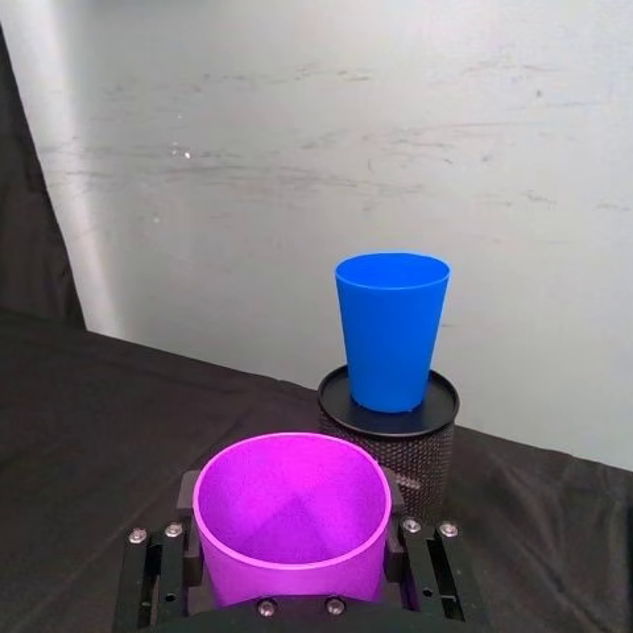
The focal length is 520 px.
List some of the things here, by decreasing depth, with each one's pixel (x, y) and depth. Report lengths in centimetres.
- black mesh container: [416, 445]; 28.3 cm
- blue cup: [391, 305]; 26.6 cm

